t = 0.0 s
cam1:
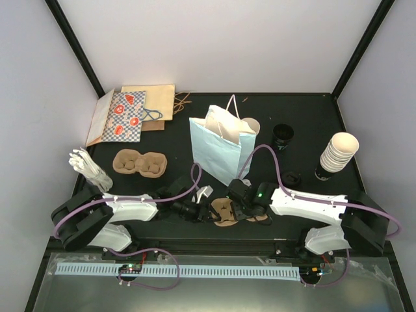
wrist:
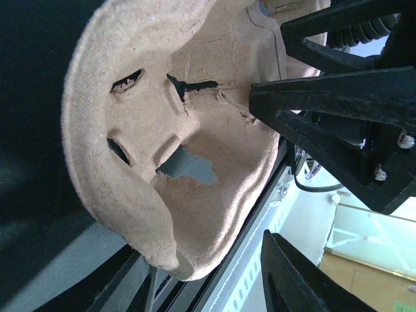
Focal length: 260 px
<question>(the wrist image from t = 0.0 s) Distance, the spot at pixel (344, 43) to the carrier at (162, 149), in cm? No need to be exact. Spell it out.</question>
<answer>thirty-nine centimetres</answer>
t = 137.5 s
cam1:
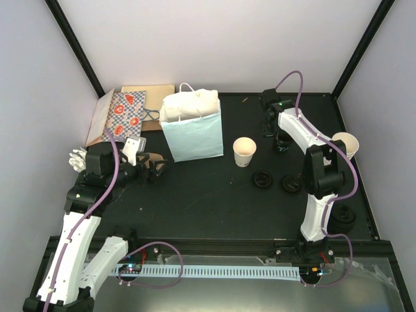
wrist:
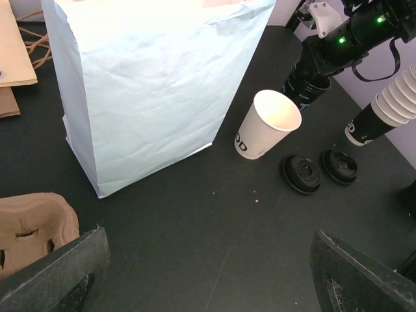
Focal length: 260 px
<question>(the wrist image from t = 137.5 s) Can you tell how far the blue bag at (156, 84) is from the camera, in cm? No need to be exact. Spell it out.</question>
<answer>twenty-three centimetres</answer>
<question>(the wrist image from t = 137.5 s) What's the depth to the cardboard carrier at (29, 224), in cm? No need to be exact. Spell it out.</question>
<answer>twenty-nine centimetres</answer>
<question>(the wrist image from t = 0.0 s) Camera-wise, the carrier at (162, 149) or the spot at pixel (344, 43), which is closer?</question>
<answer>the carrier at (162, 149)</answer>
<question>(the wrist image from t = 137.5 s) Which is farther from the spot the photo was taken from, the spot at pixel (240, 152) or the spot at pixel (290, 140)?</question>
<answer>the spot at pixel (290, 140)</answer>
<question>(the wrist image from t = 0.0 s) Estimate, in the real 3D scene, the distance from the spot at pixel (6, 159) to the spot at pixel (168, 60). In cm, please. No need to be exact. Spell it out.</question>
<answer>seven centimetres</answer>
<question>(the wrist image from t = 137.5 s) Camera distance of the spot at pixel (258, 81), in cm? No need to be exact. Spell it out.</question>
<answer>sixty-four centimetres</answer>
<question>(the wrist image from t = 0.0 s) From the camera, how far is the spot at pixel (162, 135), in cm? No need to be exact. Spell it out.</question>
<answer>thirteen centimetres</answer>
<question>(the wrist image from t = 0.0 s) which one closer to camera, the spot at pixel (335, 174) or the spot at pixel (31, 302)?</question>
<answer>the spot at pixel (31, 302)</answer>
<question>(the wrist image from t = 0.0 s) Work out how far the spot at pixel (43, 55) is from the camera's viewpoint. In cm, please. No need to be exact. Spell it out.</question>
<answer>eight centimetres</answer>
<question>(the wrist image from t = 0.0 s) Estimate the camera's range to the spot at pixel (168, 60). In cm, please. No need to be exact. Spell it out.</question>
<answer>eleven centimetres</answer>
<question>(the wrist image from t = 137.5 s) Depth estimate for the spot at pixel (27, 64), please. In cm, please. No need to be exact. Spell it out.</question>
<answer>forty centimetres</answer>
